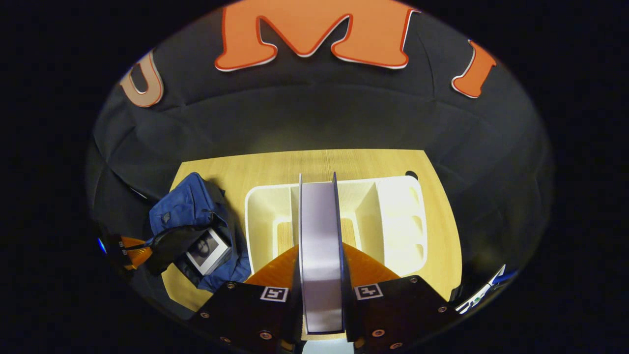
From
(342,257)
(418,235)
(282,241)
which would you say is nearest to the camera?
(342,257)

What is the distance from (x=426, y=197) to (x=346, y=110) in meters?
0.416

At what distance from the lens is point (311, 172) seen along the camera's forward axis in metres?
0.511

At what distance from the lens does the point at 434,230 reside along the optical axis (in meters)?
0.386

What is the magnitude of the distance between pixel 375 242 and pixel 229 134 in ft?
1.637

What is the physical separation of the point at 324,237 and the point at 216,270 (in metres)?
0.412

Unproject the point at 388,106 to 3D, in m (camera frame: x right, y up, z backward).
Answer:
(0.180, 0.209, -0.318)

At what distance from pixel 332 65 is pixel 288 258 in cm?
33.0

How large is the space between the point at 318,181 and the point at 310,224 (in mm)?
364

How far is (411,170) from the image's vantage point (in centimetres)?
51.0

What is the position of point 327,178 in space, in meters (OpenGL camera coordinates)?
(0.038, 0.012, -0.499)

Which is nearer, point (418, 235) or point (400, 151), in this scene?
point (418, 235)

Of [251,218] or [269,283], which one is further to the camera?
[251,218]

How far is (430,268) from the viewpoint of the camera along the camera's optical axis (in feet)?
1.039

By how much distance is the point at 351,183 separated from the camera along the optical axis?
10.99 inches

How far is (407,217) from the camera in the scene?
0.265m

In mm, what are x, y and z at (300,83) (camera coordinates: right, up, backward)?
(-30, 220, -259)

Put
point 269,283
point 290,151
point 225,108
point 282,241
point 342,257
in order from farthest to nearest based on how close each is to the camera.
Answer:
point 290,151, point 282,241, point 225,108, point 342,257, point 269,283

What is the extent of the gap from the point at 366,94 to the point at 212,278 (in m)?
0.674

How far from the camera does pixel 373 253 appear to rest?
0.286 meters

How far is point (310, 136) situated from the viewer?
1.500ft

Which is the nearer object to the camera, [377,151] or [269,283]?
[269,283]

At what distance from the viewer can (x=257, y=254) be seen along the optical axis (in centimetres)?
28.2
